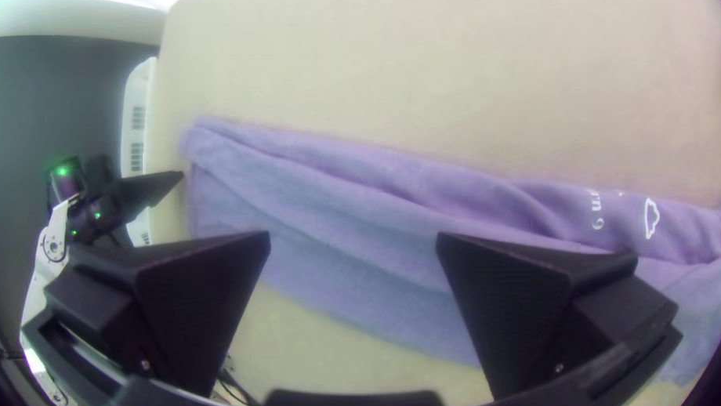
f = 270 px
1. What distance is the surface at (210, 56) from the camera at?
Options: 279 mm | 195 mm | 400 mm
279 mm
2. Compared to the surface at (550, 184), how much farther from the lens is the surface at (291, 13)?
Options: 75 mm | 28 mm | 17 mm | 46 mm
75 mm
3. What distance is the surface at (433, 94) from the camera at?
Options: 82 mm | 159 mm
159 mm
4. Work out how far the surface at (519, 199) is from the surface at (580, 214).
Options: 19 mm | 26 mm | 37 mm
37 mm
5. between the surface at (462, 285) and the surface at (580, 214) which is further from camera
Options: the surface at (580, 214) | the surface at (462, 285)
the surface at (580, 214)
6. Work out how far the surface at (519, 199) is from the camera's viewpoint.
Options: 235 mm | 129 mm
129 mm
